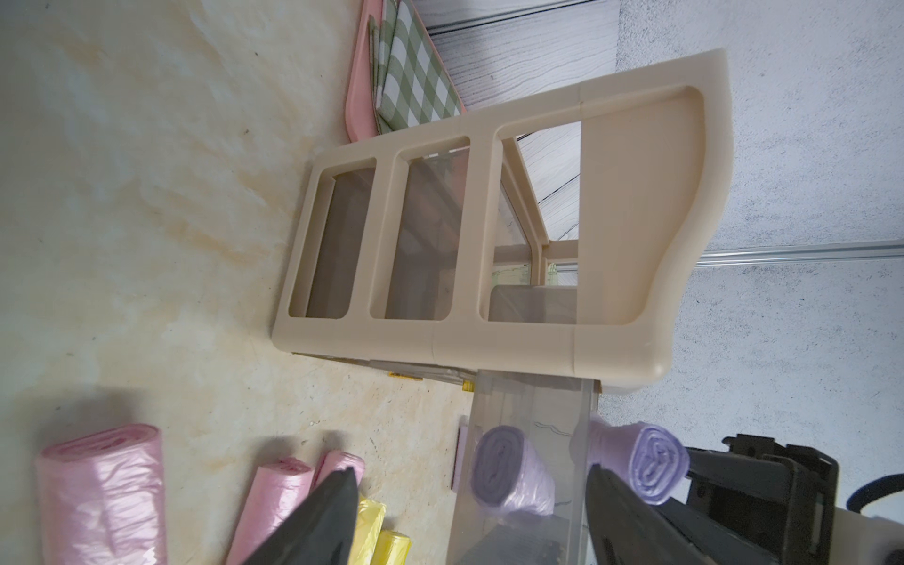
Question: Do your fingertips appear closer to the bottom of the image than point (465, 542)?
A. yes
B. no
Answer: B. no

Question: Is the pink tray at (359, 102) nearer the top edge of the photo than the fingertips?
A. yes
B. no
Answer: A. yes

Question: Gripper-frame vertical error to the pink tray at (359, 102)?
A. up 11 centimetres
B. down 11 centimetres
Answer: A. up 11 centimetres

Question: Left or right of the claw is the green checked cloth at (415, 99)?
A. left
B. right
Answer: A. left

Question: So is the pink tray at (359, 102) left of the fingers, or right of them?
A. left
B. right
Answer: A. left

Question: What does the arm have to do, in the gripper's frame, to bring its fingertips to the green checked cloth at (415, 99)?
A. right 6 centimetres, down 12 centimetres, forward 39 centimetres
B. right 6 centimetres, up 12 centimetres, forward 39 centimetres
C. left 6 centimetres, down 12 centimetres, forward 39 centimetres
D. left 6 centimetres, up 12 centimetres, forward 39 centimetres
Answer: D. left 6 centimetres, up 12 centimetres, forward 39 centimetres

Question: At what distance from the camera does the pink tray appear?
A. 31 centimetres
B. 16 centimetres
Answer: A. 31 centimetres

